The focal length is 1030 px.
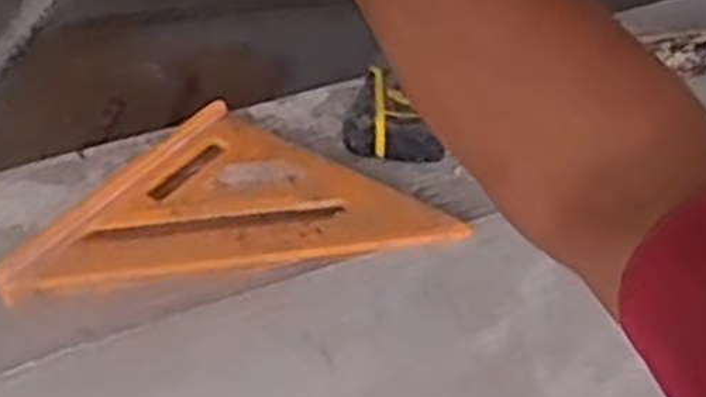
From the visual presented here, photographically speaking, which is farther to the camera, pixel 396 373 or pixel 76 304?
pixel 396 373

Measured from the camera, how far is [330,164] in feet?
2.01

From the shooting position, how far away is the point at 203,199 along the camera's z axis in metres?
0.59

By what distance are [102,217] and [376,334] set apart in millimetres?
172

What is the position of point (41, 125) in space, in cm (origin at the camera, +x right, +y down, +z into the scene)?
(-59.7, -14.0, 201.0)

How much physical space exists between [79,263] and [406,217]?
17.7 centimetres

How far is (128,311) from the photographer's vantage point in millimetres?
534

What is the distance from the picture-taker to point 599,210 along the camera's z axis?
34.8cm

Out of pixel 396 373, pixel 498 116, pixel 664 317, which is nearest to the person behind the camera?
pixel 664 317

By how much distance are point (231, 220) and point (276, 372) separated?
0.10m

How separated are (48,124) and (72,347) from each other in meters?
1.59

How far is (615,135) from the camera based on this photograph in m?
0.34

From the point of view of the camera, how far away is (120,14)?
7.183 feet

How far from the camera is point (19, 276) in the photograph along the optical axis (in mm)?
534

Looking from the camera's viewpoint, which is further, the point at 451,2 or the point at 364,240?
the point at 364,240

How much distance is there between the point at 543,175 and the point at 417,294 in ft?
0.84

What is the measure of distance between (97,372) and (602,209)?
11.67 inches

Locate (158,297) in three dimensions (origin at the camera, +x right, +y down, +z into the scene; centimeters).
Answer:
(-10.0, 5.1, 53.9)

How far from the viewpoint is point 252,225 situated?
57.4 cm

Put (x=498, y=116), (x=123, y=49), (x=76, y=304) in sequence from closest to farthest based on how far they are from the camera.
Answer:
(x=498, y=116) → (x=76, y=304) → (x=123, y=49)

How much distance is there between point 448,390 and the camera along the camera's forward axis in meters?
0.68

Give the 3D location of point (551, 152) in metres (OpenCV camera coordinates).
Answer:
(0.068, -0.016, 0.354)
